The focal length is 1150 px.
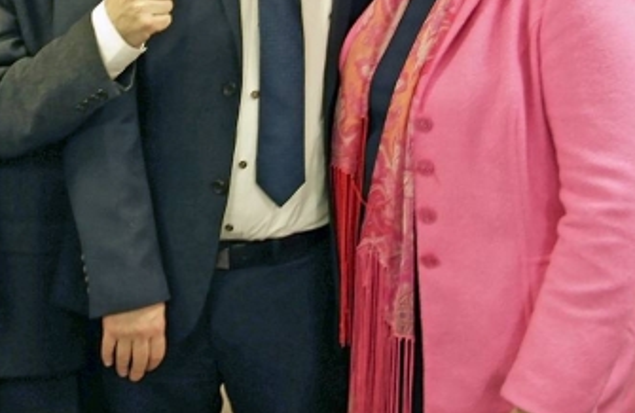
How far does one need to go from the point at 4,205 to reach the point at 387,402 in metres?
0.71

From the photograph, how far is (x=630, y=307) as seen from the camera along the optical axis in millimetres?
1624

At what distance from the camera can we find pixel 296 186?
1904 mm

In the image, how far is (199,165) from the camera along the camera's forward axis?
186 cm

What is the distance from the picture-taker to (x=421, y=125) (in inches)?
64.6

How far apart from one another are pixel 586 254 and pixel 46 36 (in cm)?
93

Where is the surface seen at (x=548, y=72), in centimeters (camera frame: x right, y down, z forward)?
(31, -18, 158)

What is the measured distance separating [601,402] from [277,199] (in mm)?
574

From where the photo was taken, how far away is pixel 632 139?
158 cm

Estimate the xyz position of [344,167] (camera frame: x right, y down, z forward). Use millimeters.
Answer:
(41, -63, 1851)

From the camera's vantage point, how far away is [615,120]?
157 cm

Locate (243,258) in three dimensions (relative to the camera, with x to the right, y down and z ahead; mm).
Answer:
(-125, 87, 1939)

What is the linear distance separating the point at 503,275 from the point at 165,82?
616 millimetres

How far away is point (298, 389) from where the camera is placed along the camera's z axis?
200 centimetres

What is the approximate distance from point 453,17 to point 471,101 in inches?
4.9

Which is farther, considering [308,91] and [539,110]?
[308,91]

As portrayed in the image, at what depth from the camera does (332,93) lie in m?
1.94

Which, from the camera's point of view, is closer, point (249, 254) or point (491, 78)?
point (491, 78)

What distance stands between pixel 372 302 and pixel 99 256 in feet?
1.41

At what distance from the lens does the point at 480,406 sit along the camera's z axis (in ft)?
5.52
